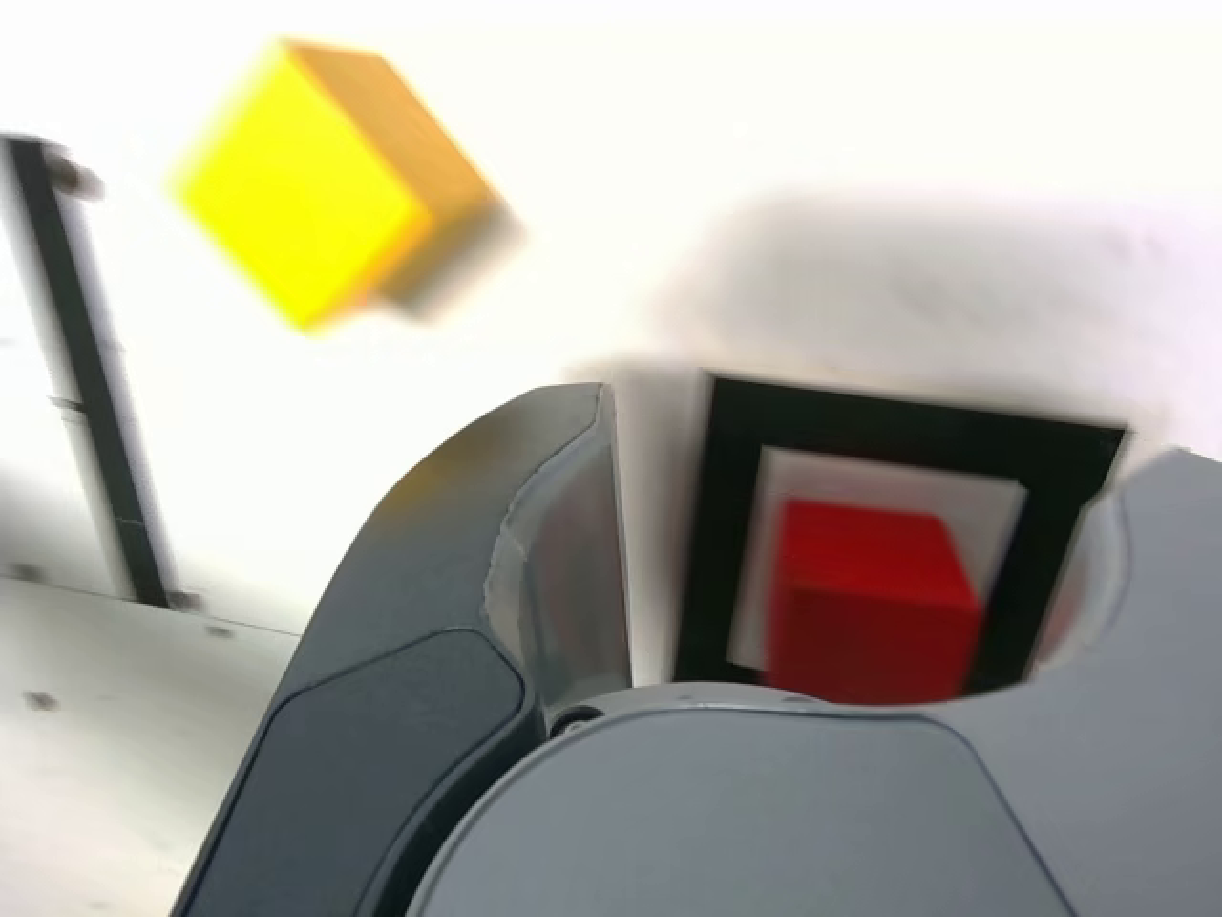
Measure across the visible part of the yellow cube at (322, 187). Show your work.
Physical size: about 5.3 cm
Edges: (240, 263), (417, 100)
Size in pixels = sqrt((417 - 240)^2 + (263 - 100)^2) = 241 px
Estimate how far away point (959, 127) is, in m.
0.15
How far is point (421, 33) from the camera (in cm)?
16.3
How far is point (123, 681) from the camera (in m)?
0.28
